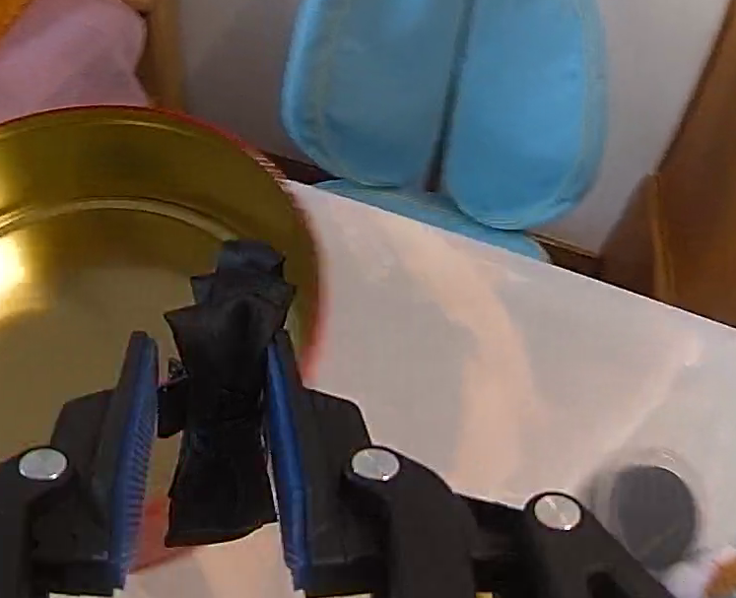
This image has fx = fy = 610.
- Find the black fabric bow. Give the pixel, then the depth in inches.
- 224,430, 5.1 in
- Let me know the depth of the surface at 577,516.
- 3.1 in
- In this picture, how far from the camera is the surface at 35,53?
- 32.8 in
